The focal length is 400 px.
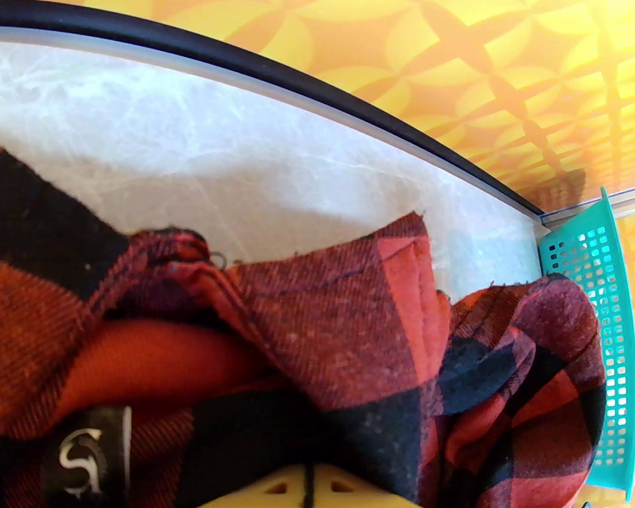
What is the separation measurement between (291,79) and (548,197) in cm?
42.1

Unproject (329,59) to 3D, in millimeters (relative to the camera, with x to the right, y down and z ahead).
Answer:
(6, -82, 153)

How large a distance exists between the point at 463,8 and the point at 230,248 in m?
0.129

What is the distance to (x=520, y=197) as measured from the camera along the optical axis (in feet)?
1.348

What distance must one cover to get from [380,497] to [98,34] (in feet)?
0.475

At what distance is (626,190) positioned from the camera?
1.528 ft

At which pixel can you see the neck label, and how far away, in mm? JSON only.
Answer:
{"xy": [90, 463], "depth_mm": 56}

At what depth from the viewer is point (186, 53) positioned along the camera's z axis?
117 millimetres

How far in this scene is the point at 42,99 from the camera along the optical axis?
75 mm

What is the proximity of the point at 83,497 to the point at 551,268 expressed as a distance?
46.4cm

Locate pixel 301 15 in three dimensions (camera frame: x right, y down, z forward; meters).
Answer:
(-0.005, -0.087, 0.124)

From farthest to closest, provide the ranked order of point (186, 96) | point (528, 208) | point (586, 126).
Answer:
point (528, 208) > point (586, 126) > point (186, 96)

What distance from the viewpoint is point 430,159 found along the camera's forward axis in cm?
22.6

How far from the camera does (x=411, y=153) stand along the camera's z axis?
0.681 feet

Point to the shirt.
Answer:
(332,327)

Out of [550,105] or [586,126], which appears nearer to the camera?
[550,105]

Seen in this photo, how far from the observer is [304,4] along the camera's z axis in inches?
4.65

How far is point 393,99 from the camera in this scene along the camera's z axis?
19.4cm

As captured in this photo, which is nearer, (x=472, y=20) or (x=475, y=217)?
(x=472, y=20)
